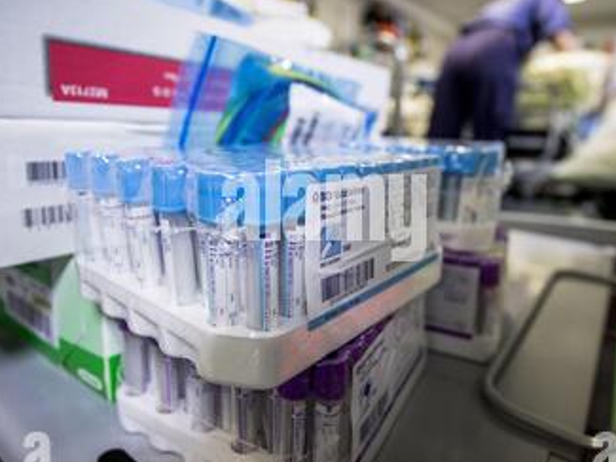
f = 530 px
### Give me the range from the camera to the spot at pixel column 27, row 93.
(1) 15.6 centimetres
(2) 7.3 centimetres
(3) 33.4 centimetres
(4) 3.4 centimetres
3

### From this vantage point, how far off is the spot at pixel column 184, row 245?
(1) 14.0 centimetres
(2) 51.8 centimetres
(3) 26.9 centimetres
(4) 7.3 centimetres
3

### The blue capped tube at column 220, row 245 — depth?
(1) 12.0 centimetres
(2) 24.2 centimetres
2

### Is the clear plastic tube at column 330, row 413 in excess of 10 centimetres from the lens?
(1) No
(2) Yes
2

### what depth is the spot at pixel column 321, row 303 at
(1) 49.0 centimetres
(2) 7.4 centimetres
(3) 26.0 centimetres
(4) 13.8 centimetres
3

